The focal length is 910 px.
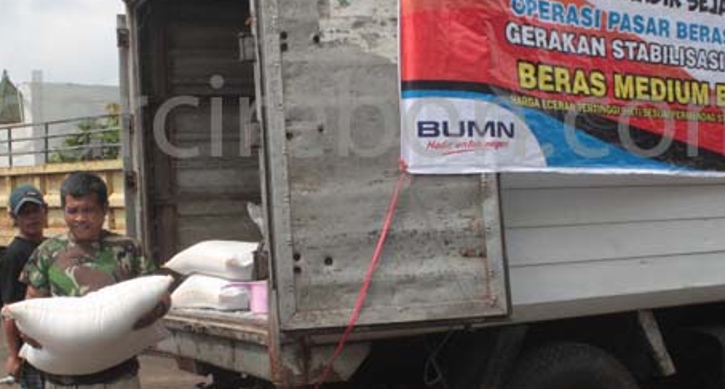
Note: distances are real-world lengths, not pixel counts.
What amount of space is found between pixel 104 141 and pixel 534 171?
5.98 metres

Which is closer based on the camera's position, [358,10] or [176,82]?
[358,10]

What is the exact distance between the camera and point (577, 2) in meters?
3.94

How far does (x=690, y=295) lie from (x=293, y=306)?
81.2 inches

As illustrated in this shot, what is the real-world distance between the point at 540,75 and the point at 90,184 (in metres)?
1.88

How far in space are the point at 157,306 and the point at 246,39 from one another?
138cm

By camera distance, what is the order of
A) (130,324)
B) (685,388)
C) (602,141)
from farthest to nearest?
(685,388), (602,141), (130,324)

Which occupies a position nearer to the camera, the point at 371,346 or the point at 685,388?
the point at 371,346

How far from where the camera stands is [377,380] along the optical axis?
3.93 meters

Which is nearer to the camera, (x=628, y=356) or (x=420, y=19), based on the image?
(x=420, y=19)

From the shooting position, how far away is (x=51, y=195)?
872 cm

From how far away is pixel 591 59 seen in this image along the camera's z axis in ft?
13.0

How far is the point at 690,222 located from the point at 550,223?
0.88 meters

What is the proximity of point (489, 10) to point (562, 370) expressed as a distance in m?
1.57

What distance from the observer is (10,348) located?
12.3ft

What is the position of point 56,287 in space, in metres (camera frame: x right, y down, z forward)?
(-1.20, 0.37, 3.49)

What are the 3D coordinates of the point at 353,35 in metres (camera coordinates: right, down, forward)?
(-0.03, -0.60, 3.46)

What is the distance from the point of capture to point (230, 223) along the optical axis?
226 inches

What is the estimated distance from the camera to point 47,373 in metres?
3.38

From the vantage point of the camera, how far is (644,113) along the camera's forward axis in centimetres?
413

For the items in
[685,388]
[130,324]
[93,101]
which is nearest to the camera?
[130,324]

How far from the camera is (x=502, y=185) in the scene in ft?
12.3

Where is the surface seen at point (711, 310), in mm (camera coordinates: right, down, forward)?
(1841, 613, 4984)
